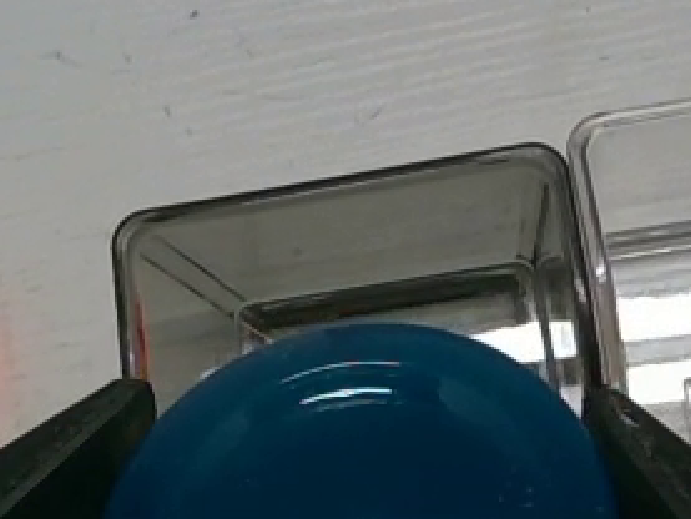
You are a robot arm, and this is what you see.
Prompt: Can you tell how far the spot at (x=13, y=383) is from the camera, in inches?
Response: The spot at (x=13, y=383) has a depth from the camera of 9.5 in.

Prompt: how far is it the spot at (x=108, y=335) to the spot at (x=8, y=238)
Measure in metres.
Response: Measured in 3D, the distance from the spot at (x=108, y=335) to the spot at (x=8, y=238) is 0.038 m.

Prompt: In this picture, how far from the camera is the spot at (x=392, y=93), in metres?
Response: Measured from the camera, the spot at (x=392, y=93) is 0.243 m away.

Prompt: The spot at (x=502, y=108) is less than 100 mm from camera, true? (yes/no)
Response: no

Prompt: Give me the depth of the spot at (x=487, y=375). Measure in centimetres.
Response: The estimated depth of the spot at (x=487, y=375) from the camera is 11.2 cm.

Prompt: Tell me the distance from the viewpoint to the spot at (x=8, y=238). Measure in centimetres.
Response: The spot at (x=8, y=238) is at a depth of 25.0 cm.

